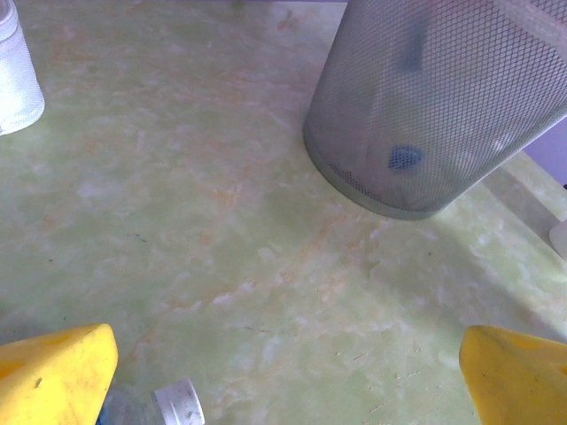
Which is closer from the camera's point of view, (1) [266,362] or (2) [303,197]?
(1) [266,362]

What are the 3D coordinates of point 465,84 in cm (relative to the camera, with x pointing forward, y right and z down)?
(25.3, 13.4, -9.4)

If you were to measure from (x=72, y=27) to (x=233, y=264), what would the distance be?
357 mm

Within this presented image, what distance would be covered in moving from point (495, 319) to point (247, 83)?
0.397m

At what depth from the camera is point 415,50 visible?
268 millimetres

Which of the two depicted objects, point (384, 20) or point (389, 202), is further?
point (389, 202)

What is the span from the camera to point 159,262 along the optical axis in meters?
0.282

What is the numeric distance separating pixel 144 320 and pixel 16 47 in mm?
237

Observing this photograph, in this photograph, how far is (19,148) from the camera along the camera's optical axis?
30.2 centimetres

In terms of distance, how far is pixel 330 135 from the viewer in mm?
373

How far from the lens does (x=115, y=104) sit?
36.5 centimetres

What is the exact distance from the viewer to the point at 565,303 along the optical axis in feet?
1.307

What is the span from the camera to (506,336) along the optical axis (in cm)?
8.2

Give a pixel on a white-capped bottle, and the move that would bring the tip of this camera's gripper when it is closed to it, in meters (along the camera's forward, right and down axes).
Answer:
[176, 405], offset (0.095, -0.060, 0.076)

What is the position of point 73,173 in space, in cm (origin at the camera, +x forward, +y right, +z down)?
(30.4, -18.5, -3.4)

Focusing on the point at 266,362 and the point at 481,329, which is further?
the point at 266,362

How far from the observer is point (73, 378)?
0.077 meters

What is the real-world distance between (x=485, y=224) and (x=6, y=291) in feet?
1.607
